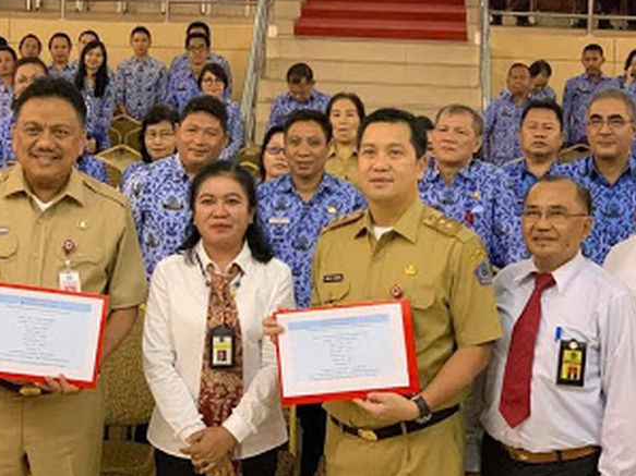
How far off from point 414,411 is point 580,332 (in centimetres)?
53

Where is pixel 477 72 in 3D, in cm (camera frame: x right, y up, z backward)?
(160, 166, -1131)

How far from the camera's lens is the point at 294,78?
345 inches

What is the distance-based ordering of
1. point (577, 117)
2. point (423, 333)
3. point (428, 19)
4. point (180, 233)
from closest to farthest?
point (423, 333) → point (180, 233) → point (577, 117) → point (428, 19)

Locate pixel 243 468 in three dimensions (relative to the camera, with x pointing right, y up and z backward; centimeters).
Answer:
(-22, -67, -326)

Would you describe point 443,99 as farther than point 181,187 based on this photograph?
Yes

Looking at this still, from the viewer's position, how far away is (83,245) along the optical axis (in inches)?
124

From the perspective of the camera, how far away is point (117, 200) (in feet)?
10.7

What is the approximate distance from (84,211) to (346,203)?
1.69 meters

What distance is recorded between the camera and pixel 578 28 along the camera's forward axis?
41.0 feet

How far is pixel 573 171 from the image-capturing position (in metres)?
4.75

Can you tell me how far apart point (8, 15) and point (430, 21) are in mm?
4694

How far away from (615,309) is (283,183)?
2.00 meters

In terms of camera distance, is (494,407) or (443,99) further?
(443,99)

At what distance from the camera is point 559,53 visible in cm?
1209

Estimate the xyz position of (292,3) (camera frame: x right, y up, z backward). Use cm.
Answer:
(-27, 255, -1225)

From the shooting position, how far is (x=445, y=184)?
499 cm

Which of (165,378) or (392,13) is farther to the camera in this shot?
(392,13)

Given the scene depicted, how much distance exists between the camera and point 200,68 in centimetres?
1021

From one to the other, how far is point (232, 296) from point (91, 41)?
7.08 meters

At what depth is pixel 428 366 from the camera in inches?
120

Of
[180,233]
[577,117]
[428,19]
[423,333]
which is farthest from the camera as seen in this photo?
[428,19]

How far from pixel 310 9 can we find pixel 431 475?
9747 mm
